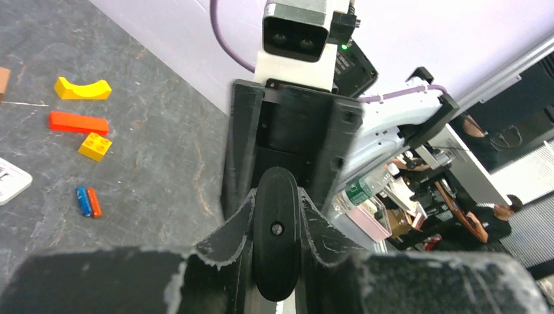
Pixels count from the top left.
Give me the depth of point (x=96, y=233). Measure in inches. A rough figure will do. Point (x=96, y=233) has a depth from the camera of 14 in.
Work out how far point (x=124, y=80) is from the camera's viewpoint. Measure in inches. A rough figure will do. Point (x=124, y=80) has a depth from the camera of 23 in.
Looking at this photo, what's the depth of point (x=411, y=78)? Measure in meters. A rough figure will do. The distance from the camera to point (x=411, y=78) is 0.49 m.
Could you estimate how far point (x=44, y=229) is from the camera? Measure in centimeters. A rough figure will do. Point (x=44, y=229) is at a depth of 33 cm.
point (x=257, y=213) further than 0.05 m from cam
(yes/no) yes
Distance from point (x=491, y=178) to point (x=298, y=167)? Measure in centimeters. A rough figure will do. As the crow flies, point (x=298, y=167) to point (x=491, y=178) is 100 cm.
